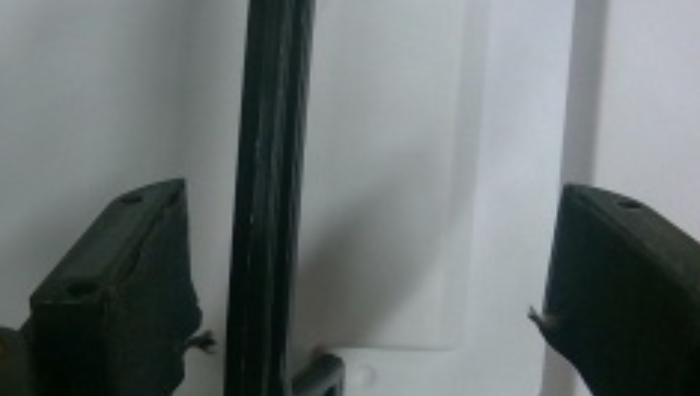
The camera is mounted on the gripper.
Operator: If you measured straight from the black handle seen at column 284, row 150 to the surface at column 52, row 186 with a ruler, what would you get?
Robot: ~7.6 centimetres
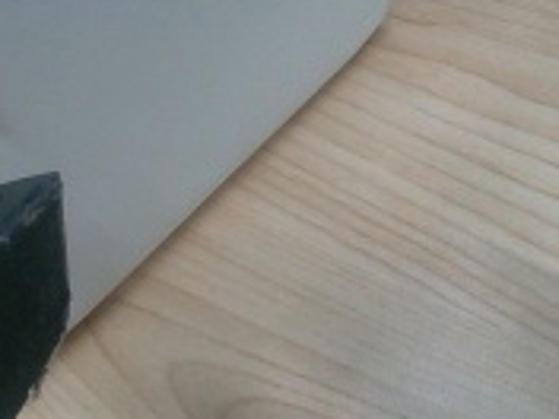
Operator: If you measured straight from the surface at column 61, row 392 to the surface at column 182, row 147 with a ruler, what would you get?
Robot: ~5.6 centimetres
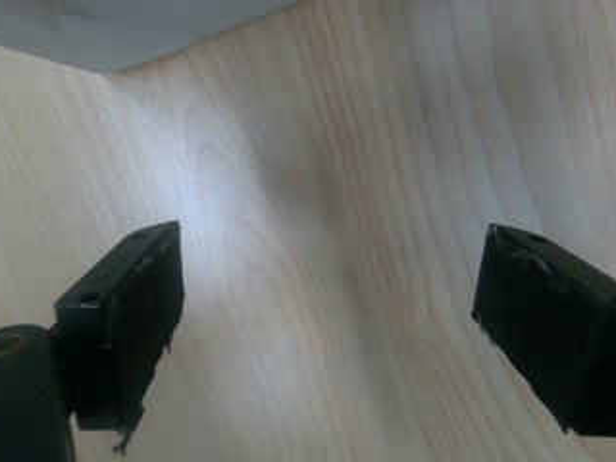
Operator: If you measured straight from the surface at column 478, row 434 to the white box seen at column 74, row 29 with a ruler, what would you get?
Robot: ~21.1 centimetres
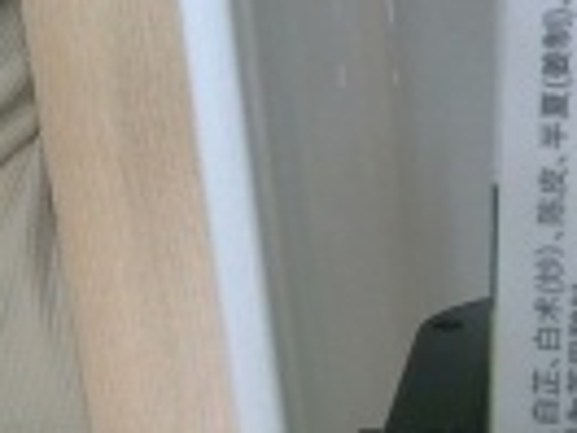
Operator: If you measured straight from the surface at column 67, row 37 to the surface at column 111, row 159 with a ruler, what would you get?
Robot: ~3.4 centimetres
